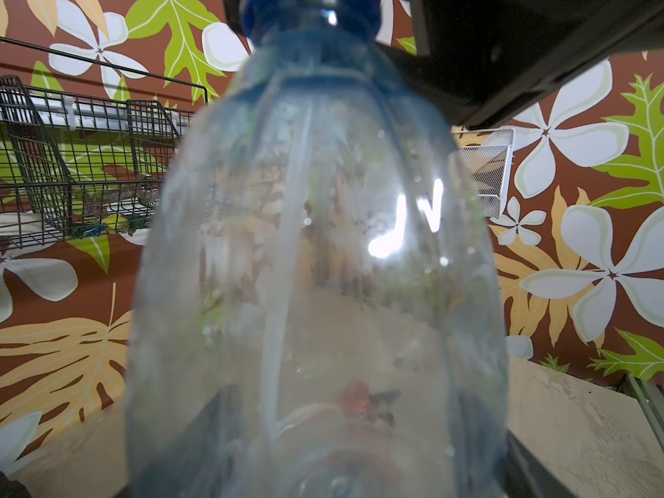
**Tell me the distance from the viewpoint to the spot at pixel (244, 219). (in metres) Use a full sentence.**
Looking through the camera, the spot at pixel (244, 219) is about 0.059 metres away.

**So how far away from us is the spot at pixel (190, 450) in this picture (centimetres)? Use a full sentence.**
The estimated depth of the spot at pixel (190, 450) from the camera is 6.9 centimetres.

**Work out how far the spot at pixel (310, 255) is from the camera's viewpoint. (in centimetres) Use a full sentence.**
The spot at pixel (310, 255) appears at a camera distance of 6.1 centimetres.

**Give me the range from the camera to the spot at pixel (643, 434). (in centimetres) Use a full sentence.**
The distance from the camera to the spot at pixel (643, 434) is 40.6 centimetres.

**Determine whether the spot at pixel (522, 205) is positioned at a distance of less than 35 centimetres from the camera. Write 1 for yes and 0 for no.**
0

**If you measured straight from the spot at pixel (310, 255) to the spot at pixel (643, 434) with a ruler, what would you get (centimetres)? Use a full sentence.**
The spot at pixel (643, 434) lies at a distance from the spot at pixel (310, 255) of about 65.2 centimetres.

